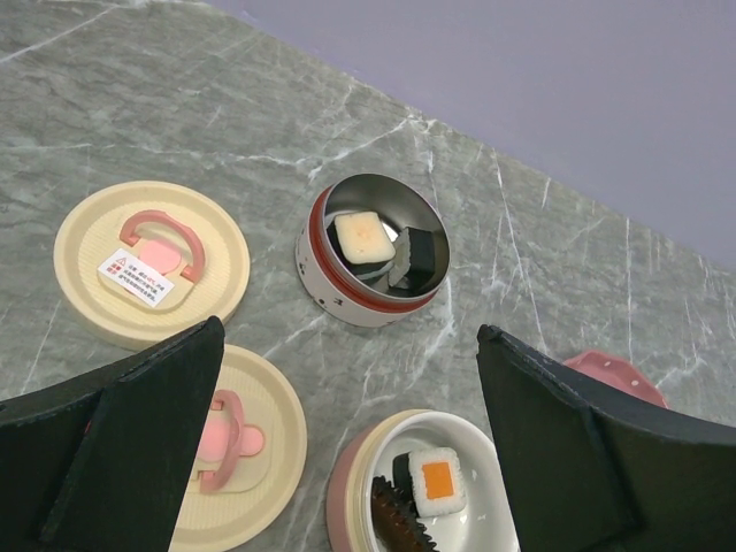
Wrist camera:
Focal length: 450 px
### What is the depth value of the metal tier at [368, 259]?
31.7 centimetres

### Are the camera and the pink tier at [345, 495] separated by more than 10 centimetres? Return a boolean.
true

### How far away does the dark block at [416, 255] sit from the point where this was shot?
34.8 centimetres

### From the camera, how far is the white block at [362, 236]?
32.1 centimetres

### Distance of the point at [514, 430] from the lens?
11.0 centimetres

### please estimate depth for the point at [536, 191]
55.4 centimetres

### Give me the depth of the point at [636, 510].
6.1 centimetres

